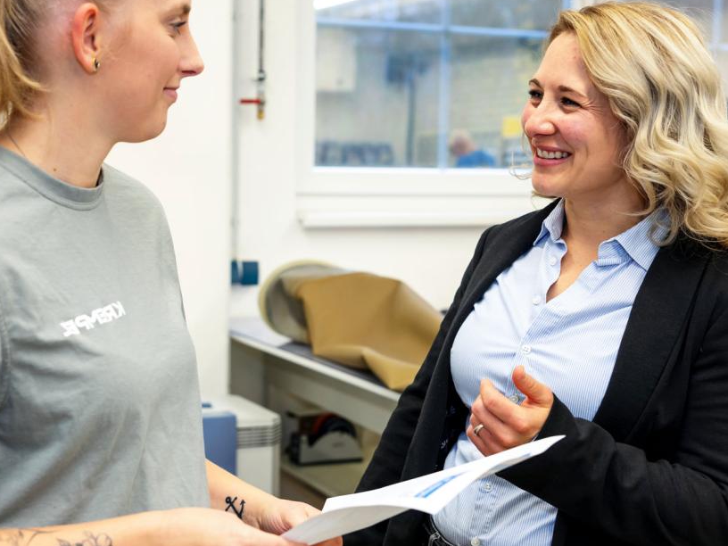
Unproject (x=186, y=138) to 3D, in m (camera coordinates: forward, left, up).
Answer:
(2.54, 0.45, 0.34)

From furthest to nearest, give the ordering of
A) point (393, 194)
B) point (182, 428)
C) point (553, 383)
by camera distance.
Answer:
point (393, 194)
point (553, 383)
point (182, 428)

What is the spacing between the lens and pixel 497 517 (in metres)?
1.27

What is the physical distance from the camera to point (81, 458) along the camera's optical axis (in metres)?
0.88

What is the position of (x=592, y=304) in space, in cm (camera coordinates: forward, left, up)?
(128, -28, -4)

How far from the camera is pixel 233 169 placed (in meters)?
2.91

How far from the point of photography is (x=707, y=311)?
120 cm

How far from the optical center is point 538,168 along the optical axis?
1359 mm

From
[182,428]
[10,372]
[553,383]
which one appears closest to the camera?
[10,372]

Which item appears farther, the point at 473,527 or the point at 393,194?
the point at 393,194

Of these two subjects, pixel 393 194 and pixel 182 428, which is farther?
pixel 393 194

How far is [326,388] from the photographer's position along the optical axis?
245 cm

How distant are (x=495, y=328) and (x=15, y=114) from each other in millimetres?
694

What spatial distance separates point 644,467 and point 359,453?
6.82 ft

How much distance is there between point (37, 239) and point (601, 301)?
27.9 inches

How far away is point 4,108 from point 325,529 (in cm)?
48

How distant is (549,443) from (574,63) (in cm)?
59

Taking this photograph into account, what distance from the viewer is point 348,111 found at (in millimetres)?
3182

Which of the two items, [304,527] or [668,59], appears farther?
[668,59]

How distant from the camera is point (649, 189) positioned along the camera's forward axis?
1.27 meters

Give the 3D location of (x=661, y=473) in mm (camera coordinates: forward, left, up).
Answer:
(1159, -333, -225)

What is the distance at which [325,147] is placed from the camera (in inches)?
124

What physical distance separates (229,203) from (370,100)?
0.76 m
